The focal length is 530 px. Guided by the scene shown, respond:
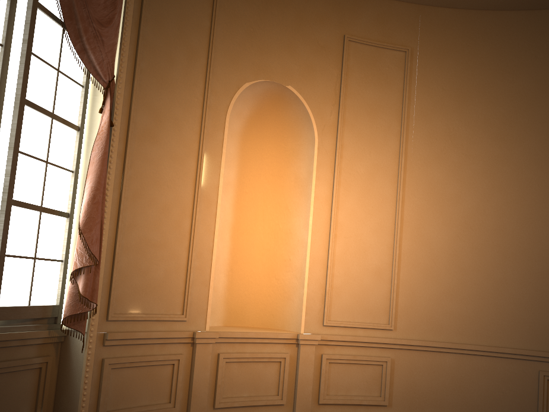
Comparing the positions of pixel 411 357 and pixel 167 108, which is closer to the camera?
pixel 167 108

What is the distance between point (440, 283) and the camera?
5.04 m

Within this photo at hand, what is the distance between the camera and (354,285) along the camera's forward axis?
4.95 m

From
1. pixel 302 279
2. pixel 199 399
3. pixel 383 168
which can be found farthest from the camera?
pixel 383 168

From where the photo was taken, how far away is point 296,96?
4986mm

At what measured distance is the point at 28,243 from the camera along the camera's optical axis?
11.0 ft

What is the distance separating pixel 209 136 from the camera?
4.44m

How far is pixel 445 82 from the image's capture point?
210 inches

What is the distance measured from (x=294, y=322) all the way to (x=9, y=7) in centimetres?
327

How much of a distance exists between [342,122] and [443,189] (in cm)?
121

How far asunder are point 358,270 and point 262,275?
0.92 meters

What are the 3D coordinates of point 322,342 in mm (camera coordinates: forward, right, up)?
(4774, 443, -1260)

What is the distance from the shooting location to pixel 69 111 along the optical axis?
3.73 meters

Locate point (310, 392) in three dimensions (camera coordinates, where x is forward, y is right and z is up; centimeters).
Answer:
(465, 32, -168)

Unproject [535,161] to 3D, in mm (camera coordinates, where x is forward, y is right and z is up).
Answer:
(5090, 2552, 438)

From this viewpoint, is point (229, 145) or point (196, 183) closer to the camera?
point (196, 183)

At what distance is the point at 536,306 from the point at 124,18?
434cm

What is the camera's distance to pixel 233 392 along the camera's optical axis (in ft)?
14.4

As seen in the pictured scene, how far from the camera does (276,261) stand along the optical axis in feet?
16.6

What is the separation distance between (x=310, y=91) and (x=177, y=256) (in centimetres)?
203

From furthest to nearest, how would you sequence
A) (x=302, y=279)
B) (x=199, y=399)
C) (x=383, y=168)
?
1. (x=383, y=168)
2. (x=302, y=279)
3. (x=199, y=399)

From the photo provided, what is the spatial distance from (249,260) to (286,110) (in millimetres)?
1494

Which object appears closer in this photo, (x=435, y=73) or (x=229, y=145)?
(x=229, y=145)
